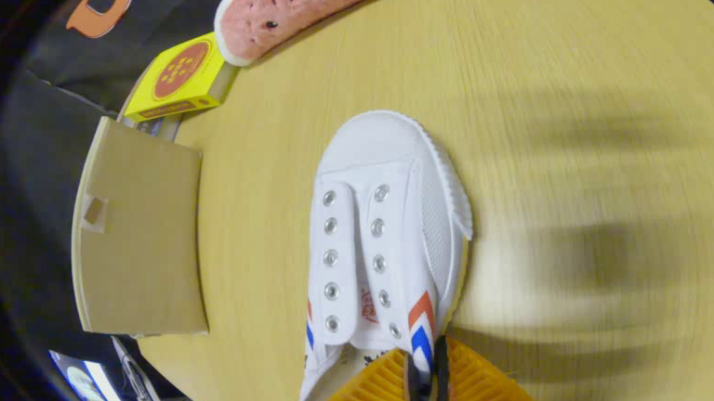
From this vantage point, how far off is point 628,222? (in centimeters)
Point 628,222 sits about 10.0 centimeters away.
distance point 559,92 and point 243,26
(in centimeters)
Just about 33.4 centimeters.
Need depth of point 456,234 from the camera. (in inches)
Point 456,234 sits about 5.1 inches away.
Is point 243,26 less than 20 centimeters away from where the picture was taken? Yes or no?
no
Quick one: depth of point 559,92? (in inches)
Approximately 5.4 inches.
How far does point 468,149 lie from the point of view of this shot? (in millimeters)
Maybe 162 millimeters.
